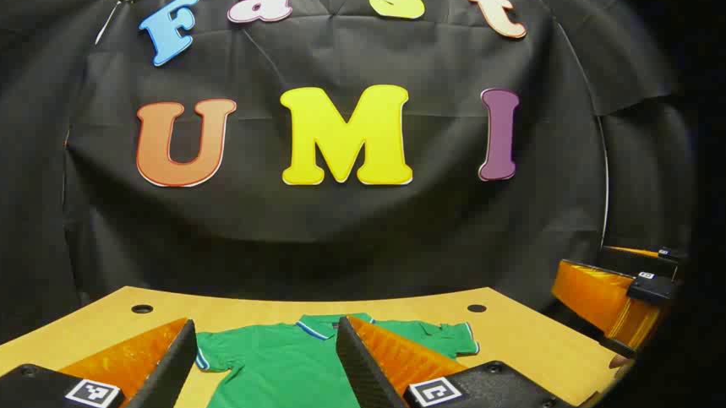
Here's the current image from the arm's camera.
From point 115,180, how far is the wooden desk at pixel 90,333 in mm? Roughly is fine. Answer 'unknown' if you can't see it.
548
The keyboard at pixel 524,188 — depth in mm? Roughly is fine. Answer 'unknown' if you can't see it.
unknown
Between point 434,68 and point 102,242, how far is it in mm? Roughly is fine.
1242
